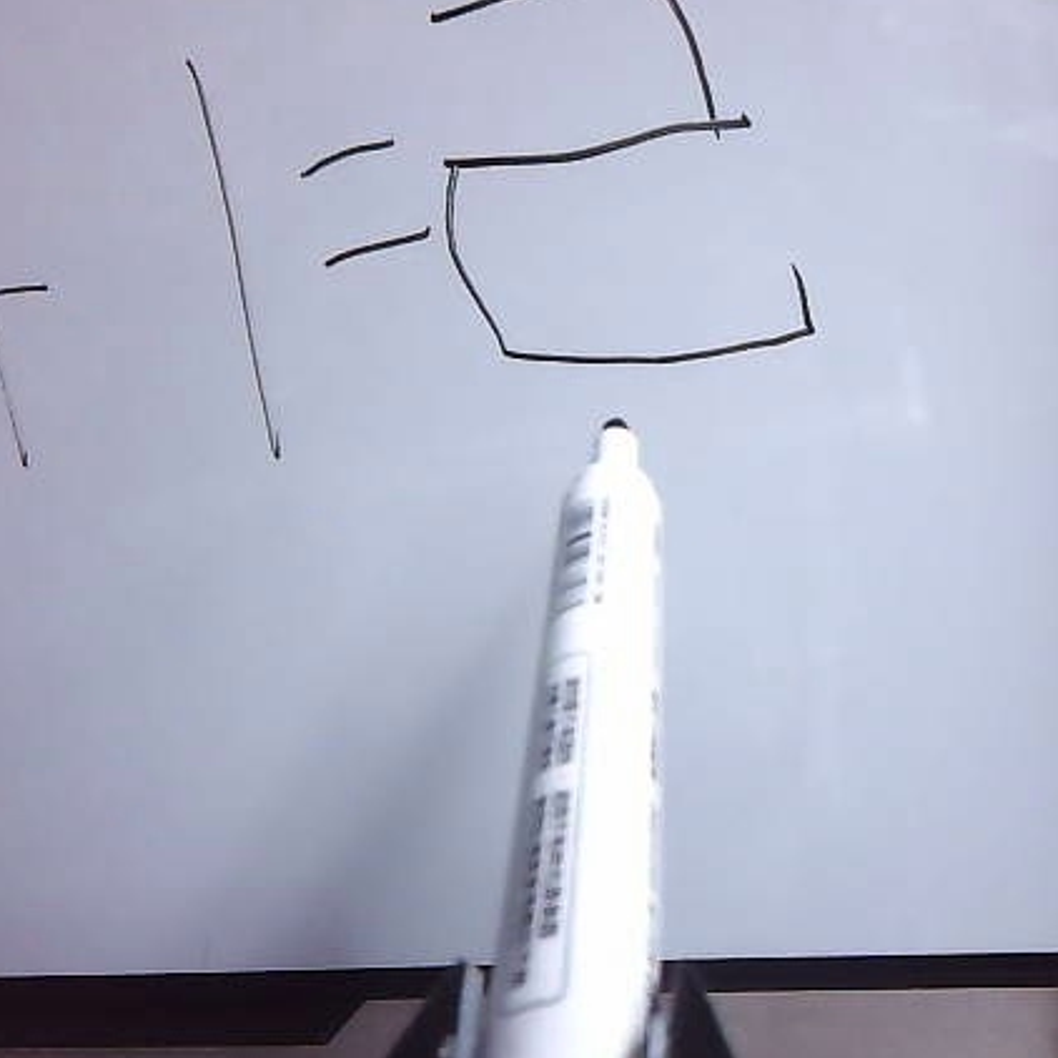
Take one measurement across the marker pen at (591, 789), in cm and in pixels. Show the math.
Actual span ≈ 1.4 cm
Endpoints: (524, 779), (658, 800)
Apparent span = √((658 − 524)² + (800 − 779)²) = 136 px
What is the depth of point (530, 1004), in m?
0.093
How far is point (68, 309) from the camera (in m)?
0.390
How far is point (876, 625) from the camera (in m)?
0.398
